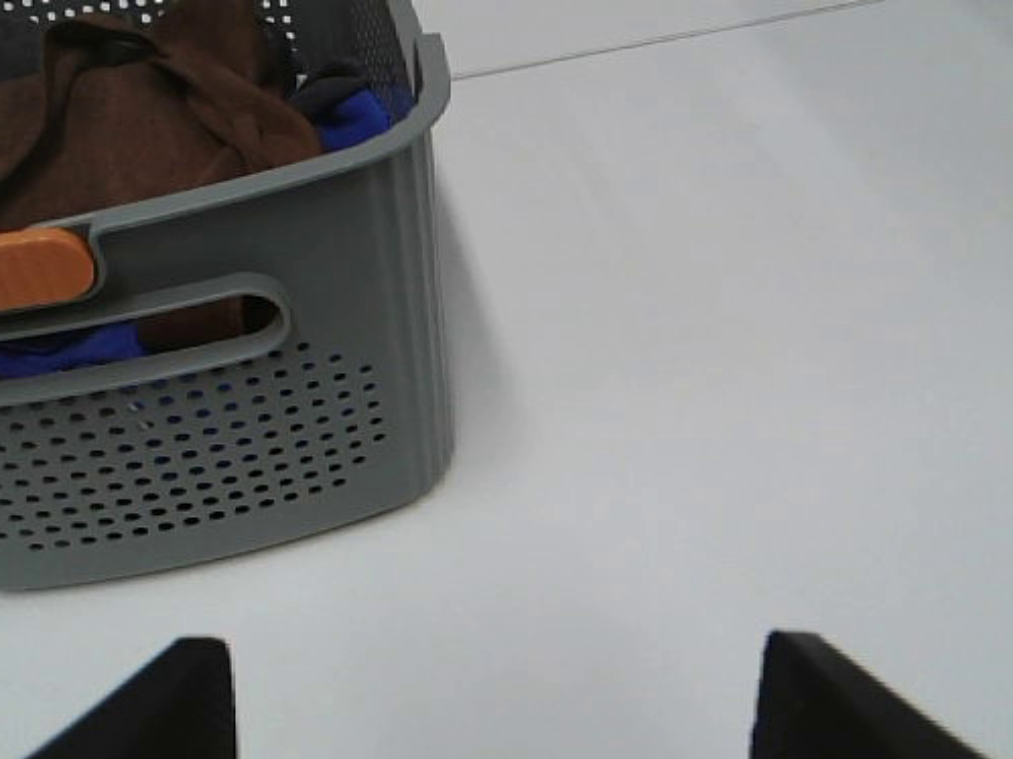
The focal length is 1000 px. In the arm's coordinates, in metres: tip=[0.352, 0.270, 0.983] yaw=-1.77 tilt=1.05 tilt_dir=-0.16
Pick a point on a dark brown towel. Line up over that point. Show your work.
Dark brown towel: at (108, 114)
Where the gripper would land: below the image
Offset right in the image ≈ -0.184 m
Offset up in the image ≈ 0.367 m
Image right, in the arm's axes = (cos(yaw), sin(yaw)) = (cos(-1.77), sin(-1.77)) = (-0.198, -0.980)
Image up, in the arm's axes = (-sin(yaw), cos(yaw)) = (0.980, -0.198)
Move = offset right × image right + offset up × image up = -0.184 × (-0.198, -0.980) + 0.367 × (0.980, -0.198) = (0.396, 0.108) m
Goal = tip + move = (0.352, 0.270) + (0.396, 0.108) = (0.748, 0.378) m
Distance to move = √(0.396² + 0.108²) = 0.410 m
Lined up to begin with (within 0.02 m)? 0.410 ≥ 0.02, so no
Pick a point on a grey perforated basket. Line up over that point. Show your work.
Grey perforated basket: at (191, 435)
Where the gripper would land: below the image
Offset right in the image ≈ -0.117 m
Offset up in the image ≈ 0.187 m
Image right, in the arm's axes = (cos(yaw), sin(yaw)) = (cos(-1.77), sin(-1.77)) = (-0.198, -0.980)
Image up, in the arm's axes = (-sin(yaw), cos(yaw)) = (0.980, -0.198)
Move = offset right × image right + offset up × image up = -0.117 × (-0.198, -0.980) + 0.187 × (0.980, -0.198) = (0.206, 0.078) m
Goal = tip + move = (0.352, 0.270) + (0.206, 0.078) = (0.558, 0.348) m
Distance to move = √(0.206² + 0.078²) = 0.220 m
Lined up to begin with (within 0.02 m)? 0.220 ≥ 0.02, so no
